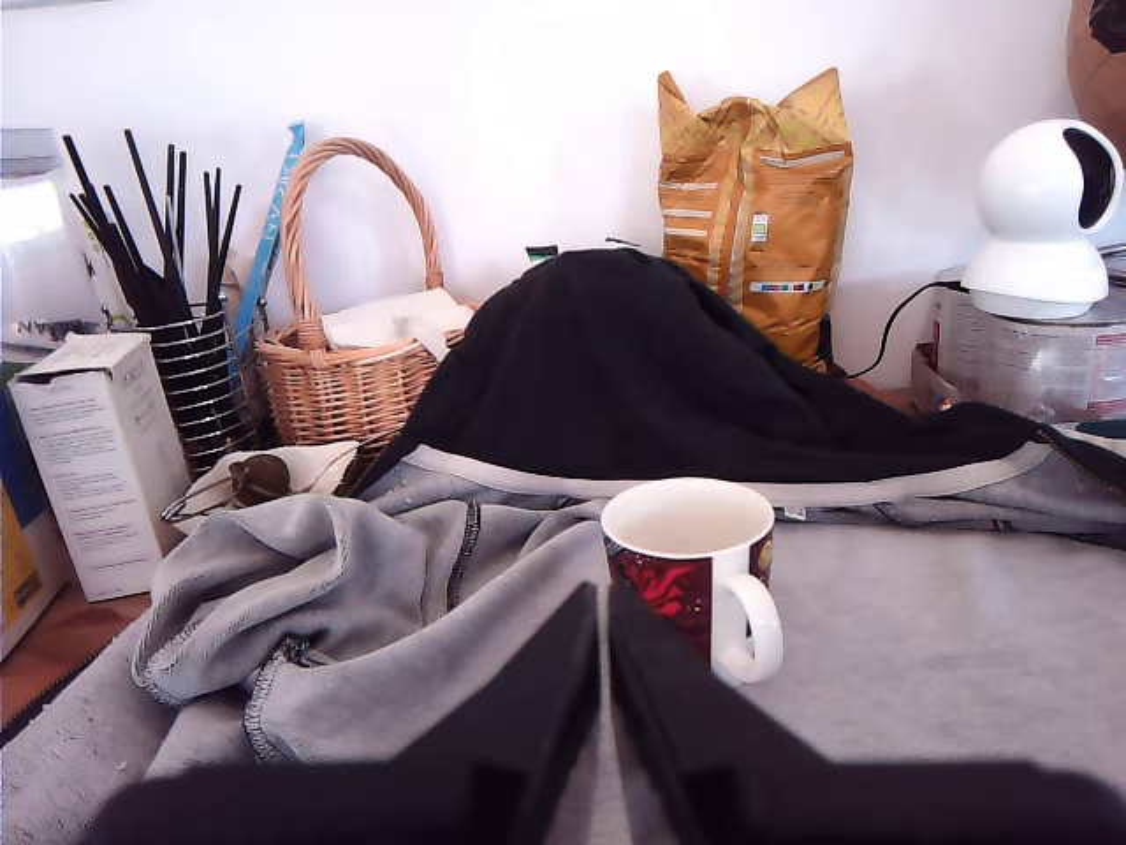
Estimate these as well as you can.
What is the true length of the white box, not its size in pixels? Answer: The true length of the white box, not its pixel size, is 17.7 centimetres.
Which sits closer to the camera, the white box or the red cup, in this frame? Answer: Of the white box and the red cup, nearest the camera position is the red cup.
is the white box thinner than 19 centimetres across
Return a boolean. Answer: true
